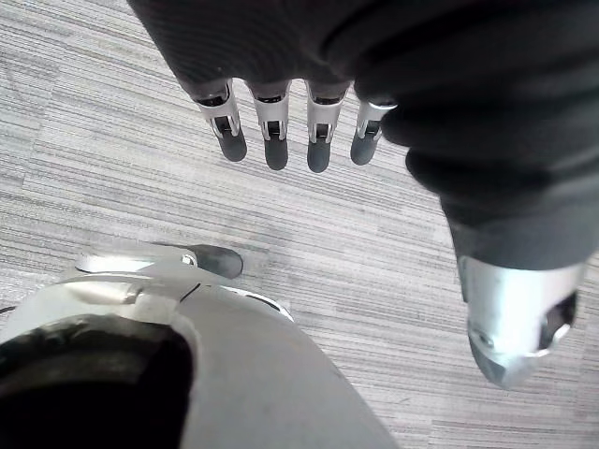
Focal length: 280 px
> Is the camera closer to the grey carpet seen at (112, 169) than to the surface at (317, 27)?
No
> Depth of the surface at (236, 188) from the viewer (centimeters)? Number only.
60.0
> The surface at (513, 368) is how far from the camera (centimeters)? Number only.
10.4
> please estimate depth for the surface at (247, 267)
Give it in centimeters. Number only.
59.7
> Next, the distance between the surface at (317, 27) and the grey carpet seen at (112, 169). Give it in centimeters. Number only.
62.5
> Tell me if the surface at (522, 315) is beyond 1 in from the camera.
Yes
